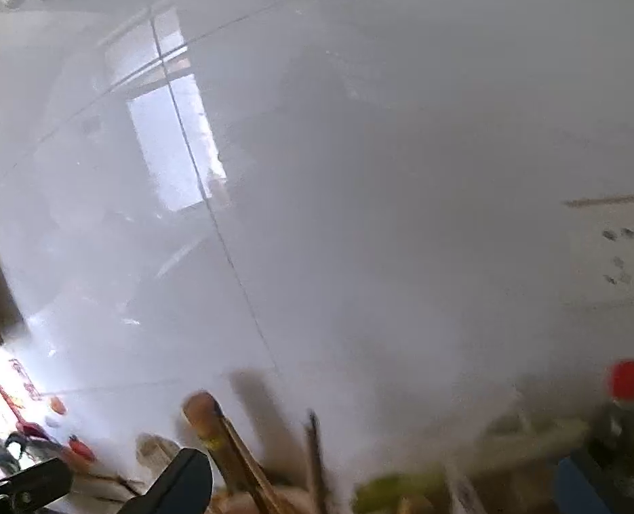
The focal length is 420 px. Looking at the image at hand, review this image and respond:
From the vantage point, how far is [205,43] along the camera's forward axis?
0.925 ft

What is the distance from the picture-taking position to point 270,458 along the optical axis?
1.453 ft

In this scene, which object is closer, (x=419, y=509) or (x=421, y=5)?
(x=421, y=5)

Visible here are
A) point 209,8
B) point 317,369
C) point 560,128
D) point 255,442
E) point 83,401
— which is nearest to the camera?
point 560,128

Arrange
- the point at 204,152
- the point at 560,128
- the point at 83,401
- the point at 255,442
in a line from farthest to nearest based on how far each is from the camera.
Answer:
the point at 83,401 > the point at 255,442 > the point at 204,152 > the point at 560,128

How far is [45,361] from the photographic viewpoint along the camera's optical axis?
0.505 meters

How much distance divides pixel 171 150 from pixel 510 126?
0.256 m

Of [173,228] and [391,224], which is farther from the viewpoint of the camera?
[173,228]

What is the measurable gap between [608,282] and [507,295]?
0.084 m

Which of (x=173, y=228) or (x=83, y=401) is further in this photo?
(x=83, y=401)

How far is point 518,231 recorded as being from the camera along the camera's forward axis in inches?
10.91

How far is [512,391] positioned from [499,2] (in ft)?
1.004

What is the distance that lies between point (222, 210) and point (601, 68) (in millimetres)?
297

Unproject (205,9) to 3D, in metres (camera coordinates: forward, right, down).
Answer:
(0.269, -0.091, -0.190)

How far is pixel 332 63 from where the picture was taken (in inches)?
10.47

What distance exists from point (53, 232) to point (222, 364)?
0.246m

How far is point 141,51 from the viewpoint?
0.972 feet

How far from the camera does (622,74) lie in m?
0.201

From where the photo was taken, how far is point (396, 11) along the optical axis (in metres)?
0.237

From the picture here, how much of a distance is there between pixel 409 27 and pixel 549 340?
0.875ft

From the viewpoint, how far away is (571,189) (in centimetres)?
24.6

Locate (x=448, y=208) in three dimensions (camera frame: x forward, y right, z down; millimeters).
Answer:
(287, 92, -36)

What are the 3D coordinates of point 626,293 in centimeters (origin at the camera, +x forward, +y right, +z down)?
(26.1, 24.0, 1.9)
